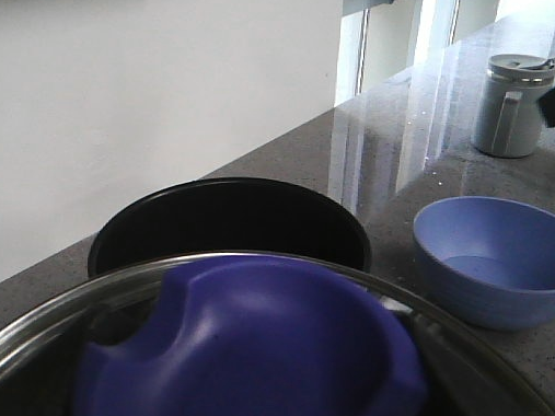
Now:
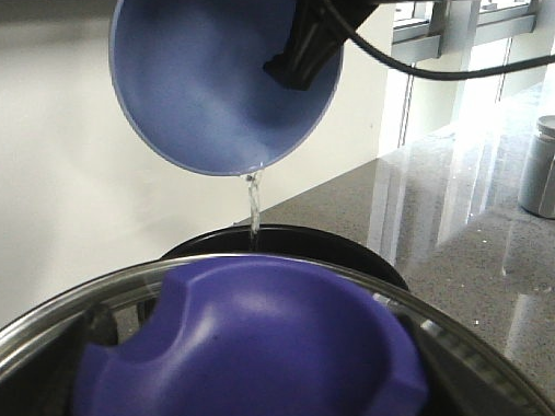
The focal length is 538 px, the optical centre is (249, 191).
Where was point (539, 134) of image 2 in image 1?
[490, 74]
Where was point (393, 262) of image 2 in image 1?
[353, 210]
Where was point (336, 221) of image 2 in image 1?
[295, 173]
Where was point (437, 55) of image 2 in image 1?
[390, 0]
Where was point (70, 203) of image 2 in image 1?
[15, 169]
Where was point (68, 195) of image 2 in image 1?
[12, 161]
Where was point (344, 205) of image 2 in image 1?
[302, 156]
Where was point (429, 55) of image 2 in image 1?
[382, 0]
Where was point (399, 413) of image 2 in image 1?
on the gripper
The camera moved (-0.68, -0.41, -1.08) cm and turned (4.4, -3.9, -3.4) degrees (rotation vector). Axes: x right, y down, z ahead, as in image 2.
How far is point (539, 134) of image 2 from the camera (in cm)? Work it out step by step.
Same point in image 1: (490, 74)
Lens distortion: small
Corrected for the turn = (490, 74) rotated by (-4.4, 3.9, 3.4) degrees = (537, 129)
Shift in y = 129 - 134 = -5 px, too small to triangulate
Depth by eye ≈ 73.2 cm
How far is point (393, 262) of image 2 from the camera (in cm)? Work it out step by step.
Same point in image 1: (353, 210)
Lens distortion: small
Corrected for the turn = (353, 210) rotated by (-4.4, 3.9, 3.4) degrees = (390, 260)
Shift in x = 390 - 393 = -3 px, too small to triangulate
Depth by eye ≈ 64.1 cm
